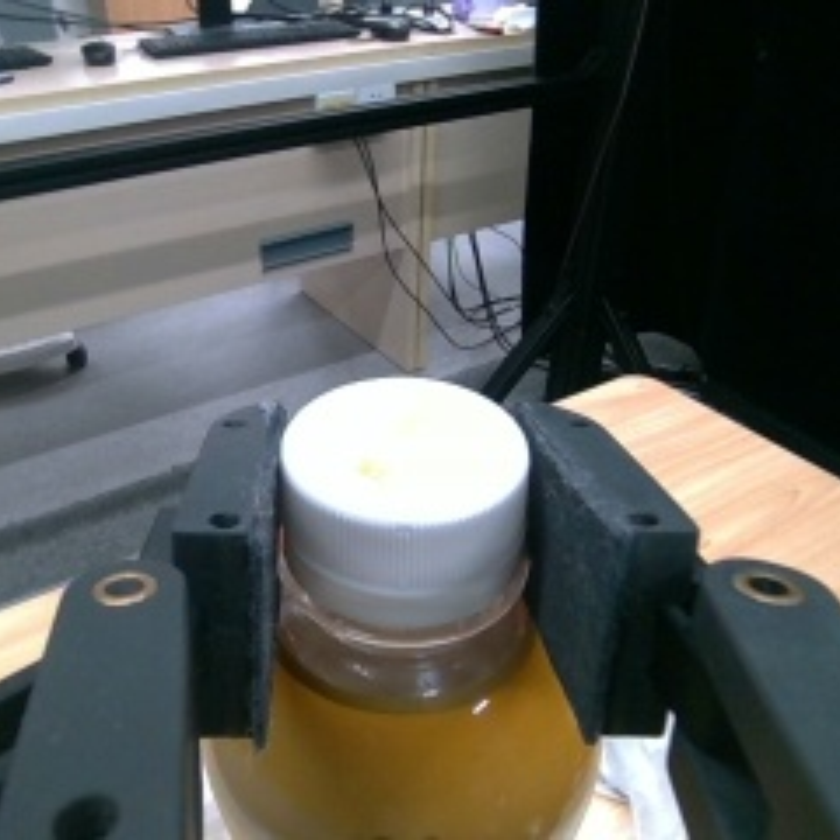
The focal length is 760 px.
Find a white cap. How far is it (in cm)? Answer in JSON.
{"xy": [404, 449], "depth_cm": 9.2}
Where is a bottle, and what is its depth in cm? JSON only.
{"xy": [425, 736], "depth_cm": 8.6}
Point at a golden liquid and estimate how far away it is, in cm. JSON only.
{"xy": [474, 771], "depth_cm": 8.7}
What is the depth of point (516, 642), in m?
0.091
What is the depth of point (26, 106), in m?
1.174
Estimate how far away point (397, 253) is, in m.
1.724
